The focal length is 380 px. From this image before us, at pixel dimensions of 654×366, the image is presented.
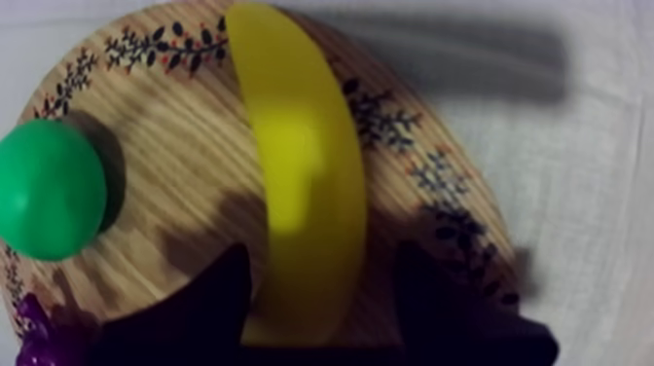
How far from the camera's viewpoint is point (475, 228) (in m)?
0.13

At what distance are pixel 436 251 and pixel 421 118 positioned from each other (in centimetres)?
4.9

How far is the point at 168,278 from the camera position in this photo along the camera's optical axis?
0.534ft

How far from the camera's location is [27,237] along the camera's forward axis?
0.371 feet

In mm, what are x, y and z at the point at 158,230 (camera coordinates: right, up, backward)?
(-84, -21, -161)

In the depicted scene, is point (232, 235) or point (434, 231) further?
point (232, 235)

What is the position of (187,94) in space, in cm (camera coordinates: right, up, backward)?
(-6.4, 3.8, -14.7)

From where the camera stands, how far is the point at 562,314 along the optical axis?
0.14m

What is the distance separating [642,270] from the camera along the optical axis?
13.8cm

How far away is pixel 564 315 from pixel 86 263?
0.24 metres

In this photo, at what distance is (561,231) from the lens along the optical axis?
14.2 cm

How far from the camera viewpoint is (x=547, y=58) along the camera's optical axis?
0.448 ft

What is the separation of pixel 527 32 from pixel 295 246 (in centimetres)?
12.7

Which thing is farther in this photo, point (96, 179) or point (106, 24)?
point (106, 24)

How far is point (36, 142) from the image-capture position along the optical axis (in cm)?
11.5

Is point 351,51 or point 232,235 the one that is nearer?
point 351,51

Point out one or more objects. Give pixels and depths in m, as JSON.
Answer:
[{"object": "banana", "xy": [302, 195], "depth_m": 0.107}]
